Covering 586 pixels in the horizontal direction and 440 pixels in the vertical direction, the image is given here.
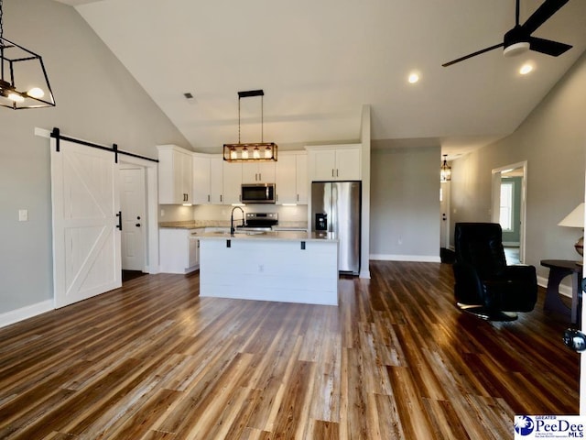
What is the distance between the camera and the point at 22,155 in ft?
10.2

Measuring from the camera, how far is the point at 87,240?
387cm

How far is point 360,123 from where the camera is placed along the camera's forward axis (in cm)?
547

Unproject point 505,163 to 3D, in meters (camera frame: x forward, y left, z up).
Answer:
(5.70, -4.34, 1.15)

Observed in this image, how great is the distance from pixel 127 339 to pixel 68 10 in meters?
4.09

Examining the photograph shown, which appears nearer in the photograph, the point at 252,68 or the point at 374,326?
the point at 374,326

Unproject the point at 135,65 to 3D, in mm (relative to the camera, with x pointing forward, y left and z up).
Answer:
(4484, 2533, 2474)

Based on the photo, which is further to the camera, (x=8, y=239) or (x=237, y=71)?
(x=237, y=71)

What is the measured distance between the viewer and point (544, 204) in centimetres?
451

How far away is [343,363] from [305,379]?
37 cm

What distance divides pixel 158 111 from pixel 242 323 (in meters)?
4.44

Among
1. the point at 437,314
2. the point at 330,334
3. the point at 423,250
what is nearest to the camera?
the point at 330,334

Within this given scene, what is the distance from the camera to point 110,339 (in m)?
2.65

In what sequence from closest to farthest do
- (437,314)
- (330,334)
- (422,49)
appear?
(330,334) → (437,314) → (422,49)

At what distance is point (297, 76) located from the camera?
4.50 metres

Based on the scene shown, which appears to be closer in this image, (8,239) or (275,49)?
(8,239)

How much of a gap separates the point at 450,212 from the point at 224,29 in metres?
8.05

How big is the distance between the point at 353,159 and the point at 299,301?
288 cm

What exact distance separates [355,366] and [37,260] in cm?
371

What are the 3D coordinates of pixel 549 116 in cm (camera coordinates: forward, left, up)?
(439, -403, 162)

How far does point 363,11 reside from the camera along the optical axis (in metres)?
3.50

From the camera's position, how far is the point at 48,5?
10.8 ft

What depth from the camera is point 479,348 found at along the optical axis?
246cm
